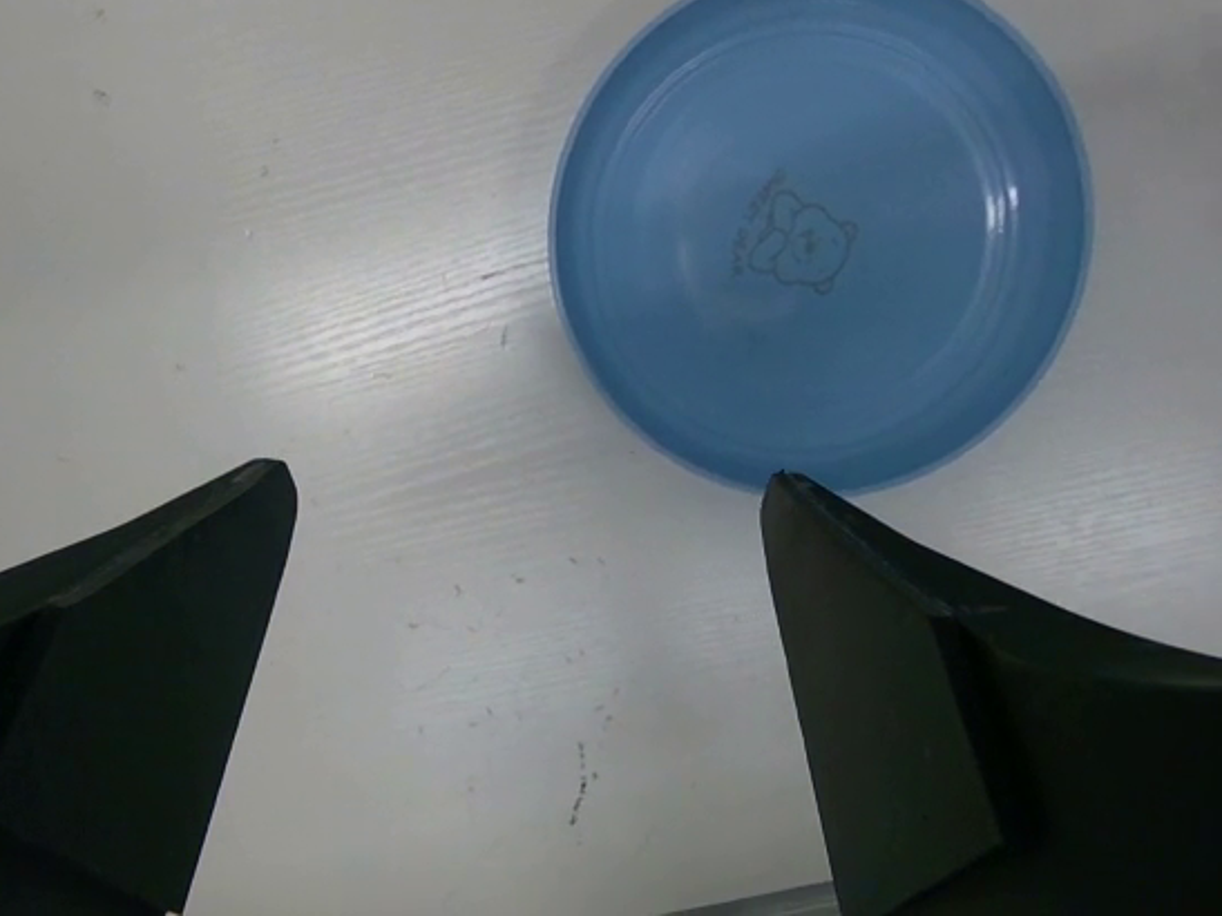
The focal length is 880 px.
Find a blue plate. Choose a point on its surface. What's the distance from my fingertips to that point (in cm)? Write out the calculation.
Where the fingertips would meet: at (520, 486), depth ≈ 14.9 cm
Blue plate: at (820, 206), depth ≈ 33.9 cm
Forward = object depth - fingertip depth = 33.9 - 14.9 = 19.0 cm
Right of the fingertips ≈ 10.9 cm
Down from the fingertips ≈ -8.7 cm
Distance = √(forward² + right² + down²) = √(19.0² + 10.9² + (-8.7)²) = 23.6 cm
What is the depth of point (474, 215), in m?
0.356
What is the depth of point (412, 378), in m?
0.367
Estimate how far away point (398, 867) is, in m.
0.399
